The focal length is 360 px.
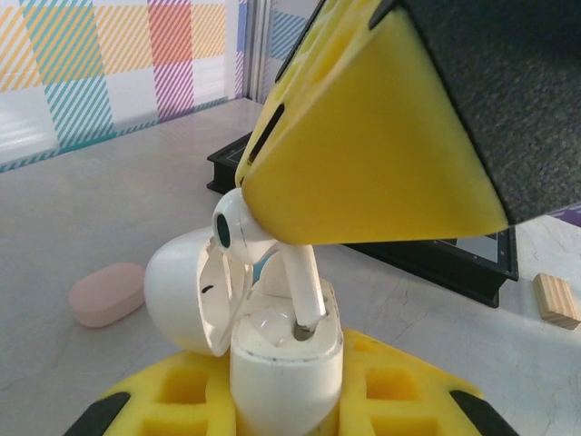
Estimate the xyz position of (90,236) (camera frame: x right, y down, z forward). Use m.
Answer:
(-0.197, 0.018, 0.358)

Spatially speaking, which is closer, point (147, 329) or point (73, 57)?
point (147, 329)

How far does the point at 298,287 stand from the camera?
0.219 feet

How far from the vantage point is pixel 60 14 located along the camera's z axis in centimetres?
43.8

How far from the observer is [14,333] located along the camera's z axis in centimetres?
26.5

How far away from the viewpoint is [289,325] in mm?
66

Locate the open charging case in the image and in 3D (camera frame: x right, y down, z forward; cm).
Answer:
(284, 359), at (0.0, 2.1, 5.5)

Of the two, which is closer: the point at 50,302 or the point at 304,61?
the point at 304,61

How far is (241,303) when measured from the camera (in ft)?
0.238

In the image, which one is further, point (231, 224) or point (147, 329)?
point (147, 329)

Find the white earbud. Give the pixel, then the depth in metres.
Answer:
[304, 287], 0.067 metres

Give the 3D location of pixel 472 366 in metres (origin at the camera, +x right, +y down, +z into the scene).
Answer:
(0.157, 0.124, 0.297)

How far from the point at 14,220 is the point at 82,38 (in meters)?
0.265

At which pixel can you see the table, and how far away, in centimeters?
(109, 210), 39.6 centimeters

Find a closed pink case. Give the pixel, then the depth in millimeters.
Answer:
(107, 293), 276 millimeters

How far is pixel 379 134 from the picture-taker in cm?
4.7

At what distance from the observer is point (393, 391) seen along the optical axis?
68 mm

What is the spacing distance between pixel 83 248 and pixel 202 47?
1.529ft

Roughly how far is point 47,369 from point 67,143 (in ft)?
1.210

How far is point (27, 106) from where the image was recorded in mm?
448

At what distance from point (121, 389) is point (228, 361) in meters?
0.019
